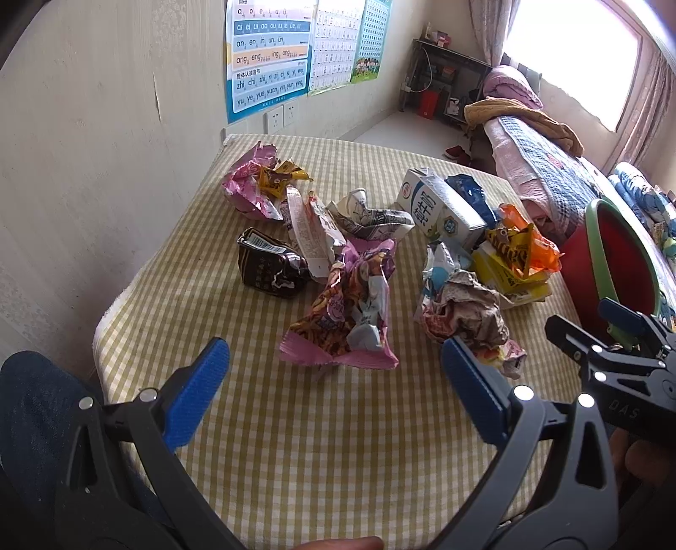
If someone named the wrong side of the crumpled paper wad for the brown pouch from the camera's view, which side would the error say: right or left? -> right
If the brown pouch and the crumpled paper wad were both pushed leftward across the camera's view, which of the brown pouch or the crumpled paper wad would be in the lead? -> the brown pouch
